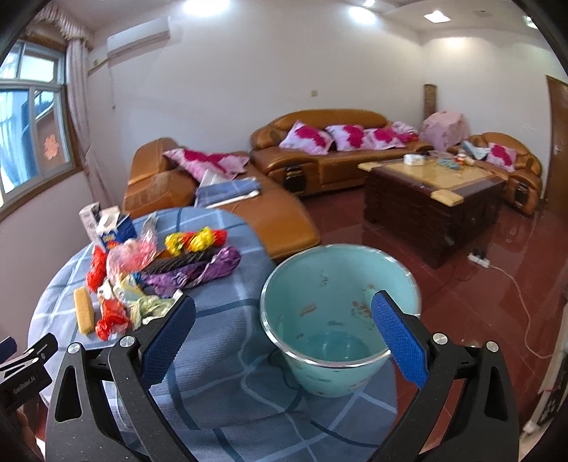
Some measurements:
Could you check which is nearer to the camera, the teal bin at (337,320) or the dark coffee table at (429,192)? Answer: teal bin
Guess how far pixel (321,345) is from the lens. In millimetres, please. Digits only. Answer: 426
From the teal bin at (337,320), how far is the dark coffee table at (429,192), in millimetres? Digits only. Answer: 913
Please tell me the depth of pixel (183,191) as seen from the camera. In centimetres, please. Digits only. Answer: 121.6
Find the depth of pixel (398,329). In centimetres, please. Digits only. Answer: 7.9
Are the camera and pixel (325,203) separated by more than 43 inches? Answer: yes
